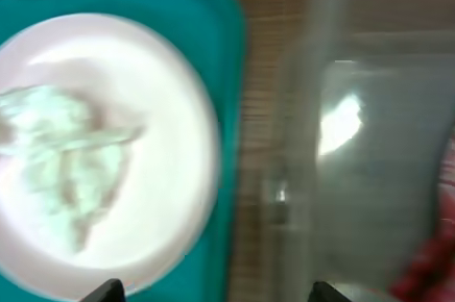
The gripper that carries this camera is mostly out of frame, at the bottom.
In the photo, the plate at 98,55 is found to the left of the gripper.
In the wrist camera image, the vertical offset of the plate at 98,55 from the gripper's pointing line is 5 centimeters up.
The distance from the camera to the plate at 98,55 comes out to 22 centimeters.
